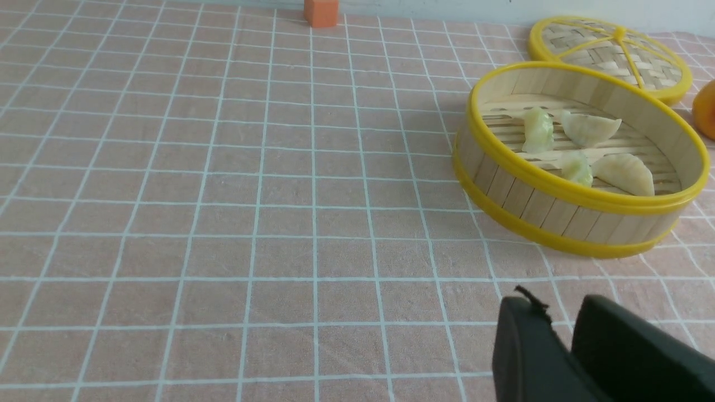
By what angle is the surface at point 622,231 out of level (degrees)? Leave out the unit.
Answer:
89
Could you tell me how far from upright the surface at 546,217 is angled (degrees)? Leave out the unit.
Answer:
1
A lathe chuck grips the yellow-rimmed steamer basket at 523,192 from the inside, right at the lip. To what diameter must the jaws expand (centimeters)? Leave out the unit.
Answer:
21.2
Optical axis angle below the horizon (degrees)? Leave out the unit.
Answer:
43
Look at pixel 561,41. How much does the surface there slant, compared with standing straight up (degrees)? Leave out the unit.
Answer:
79
